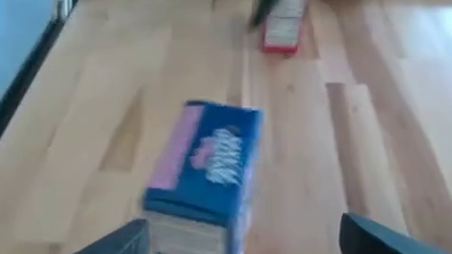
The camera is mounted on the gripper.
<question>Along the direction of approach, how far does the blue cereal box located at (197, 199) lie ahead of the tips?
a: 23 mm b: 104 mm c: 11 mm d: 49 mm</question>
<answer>d</answer>
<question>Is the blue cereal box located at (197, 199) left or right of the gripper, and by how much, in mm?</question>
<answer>17 mm to the left</answer>
